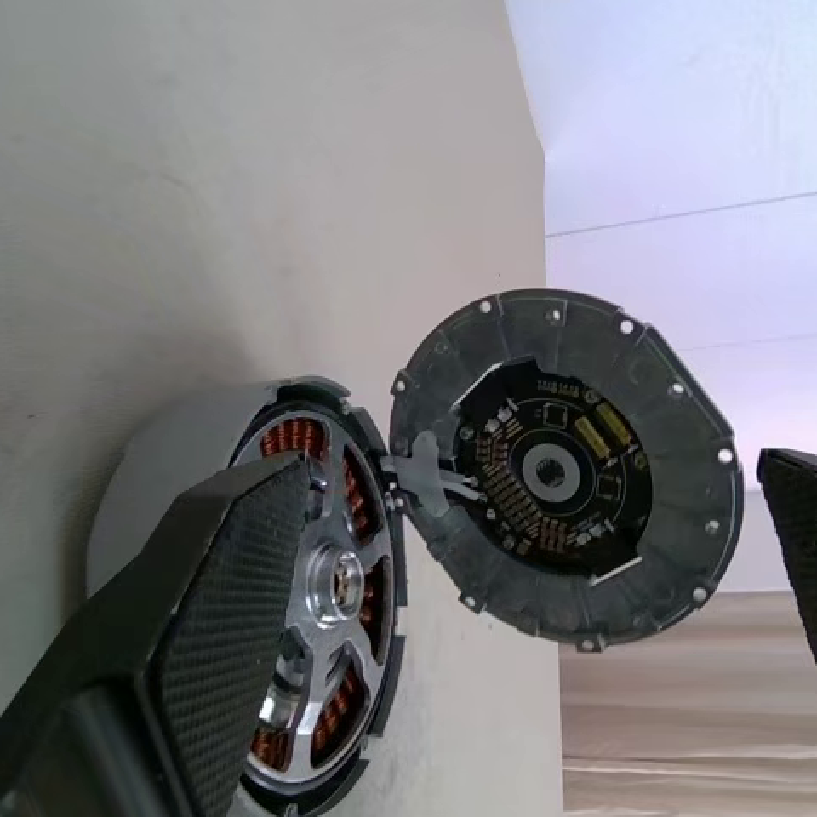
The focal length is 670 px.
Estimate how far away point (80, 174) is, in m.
0.128
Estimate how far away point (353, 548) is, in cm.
14.5
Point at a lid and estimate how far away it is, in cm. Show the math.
Pixel: (565, 463)
Edge pixels: (461, 309), (668, 625)
Size in pixels = sqrt((668 - 461)^2 + (625 - 309)^2) = 378 px
Real size ≈ 7.8 cm
Depth = focal length * real size / size in pixels = 670 * 7.8 / 378 = 13.8 cm
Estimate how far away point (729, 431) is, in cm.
12.4
